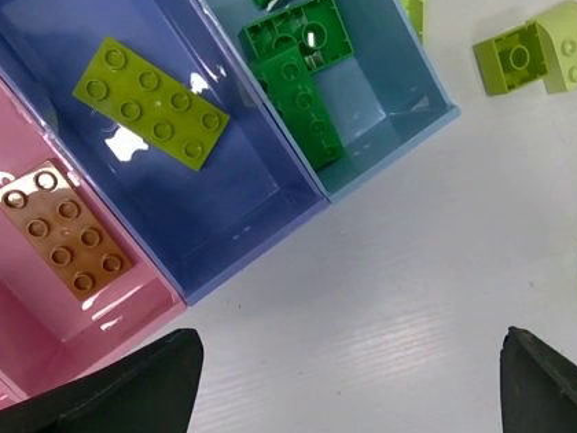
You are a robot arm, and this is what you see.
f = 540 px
Query: Which side edge, right or left, would the light blue bin at x=386, y=99 leave the frame through if it took the shortest horizontal path out?
Result: Right
Query: If this photo were printed and then turned round through a full circle, which side would the adjoining pink bin at x=2, y=330 be on, right or left?
Result: Left
